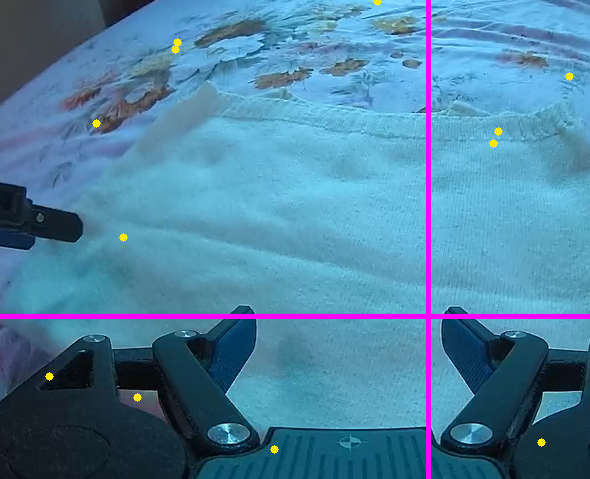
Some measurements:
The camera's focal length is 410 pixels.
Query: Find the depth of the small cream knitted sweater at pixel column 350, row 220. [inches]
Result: 9.9
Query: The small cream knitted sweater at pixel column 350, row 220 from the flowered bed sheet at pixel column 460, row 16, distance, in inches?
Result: 17.3
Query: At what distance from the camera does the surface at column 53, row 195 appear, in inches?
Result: 14.5
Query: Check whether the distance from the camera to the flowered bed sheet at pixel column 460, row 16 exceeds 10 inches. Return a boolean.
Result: True
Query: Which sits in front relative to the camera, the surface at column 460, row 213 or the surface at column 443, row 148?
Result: surface at column 460, row 213
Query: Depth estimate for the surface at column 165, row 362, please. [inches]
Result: 3.3
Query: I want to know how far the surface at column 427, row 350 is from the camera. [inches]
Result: 7.0
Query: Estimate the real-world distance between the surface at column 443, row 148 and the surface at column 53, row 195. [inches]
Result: 14.4
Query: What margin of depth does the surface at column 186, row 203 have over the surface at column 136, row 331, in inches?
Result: 2.9
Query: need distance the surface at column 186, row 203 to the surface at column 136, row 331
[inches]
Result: 4.2
